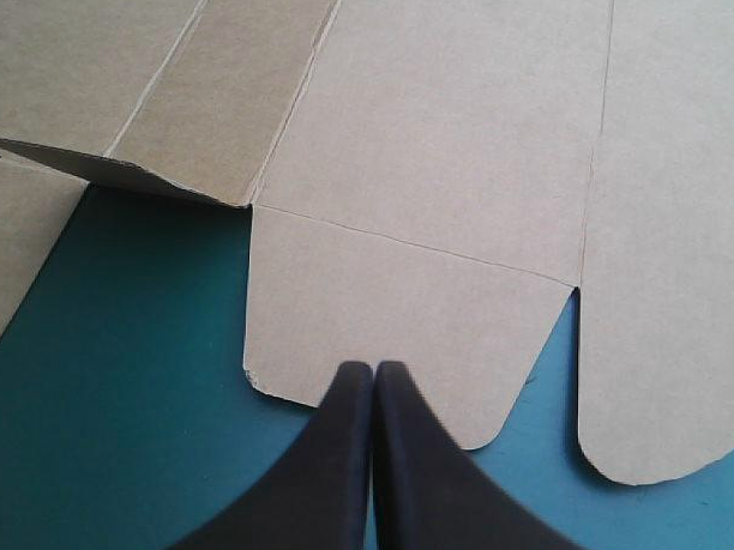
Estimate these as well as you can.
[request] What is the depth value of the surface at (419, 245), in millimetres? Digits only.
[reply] 313
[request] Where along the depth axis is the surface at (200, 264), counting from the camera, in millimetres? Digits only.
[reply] 315
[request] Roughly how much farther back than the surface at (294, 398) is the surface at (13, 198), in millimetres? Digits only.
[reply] 53
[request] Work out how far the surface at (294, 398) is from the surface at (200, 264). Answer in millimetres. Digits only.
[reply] 90
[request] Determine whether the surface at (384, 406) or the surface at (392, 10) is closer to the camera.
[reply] surface at (384, 406)
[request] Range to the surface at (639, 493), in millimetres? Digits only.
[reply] 269
